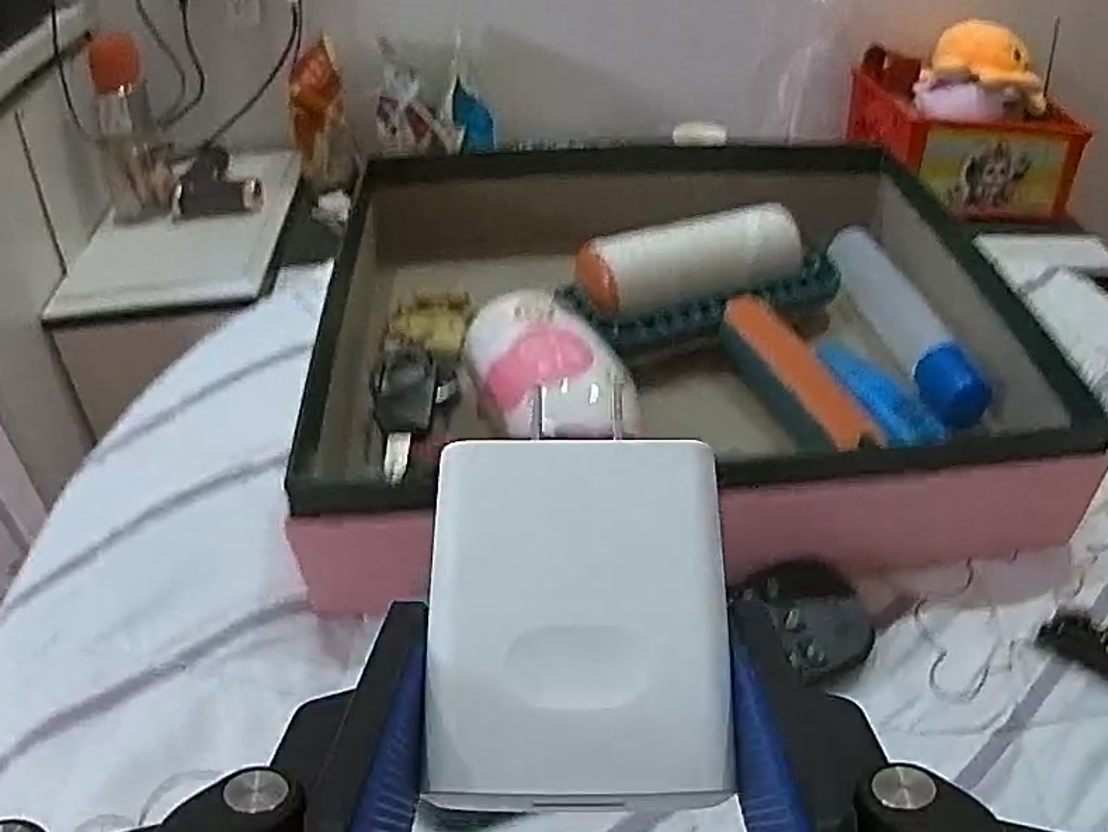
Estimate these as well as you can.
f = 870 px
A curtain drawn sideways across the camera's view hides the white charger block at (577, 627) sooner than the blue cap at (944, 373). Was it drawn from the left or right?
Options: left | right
left
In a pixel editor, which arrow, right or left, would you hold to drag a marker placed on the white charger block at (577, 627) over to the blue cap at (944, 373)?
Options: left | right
right
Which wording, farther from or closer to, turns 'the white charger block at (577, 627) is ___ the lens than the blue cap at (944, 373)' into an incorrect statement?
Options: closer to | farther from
farther from
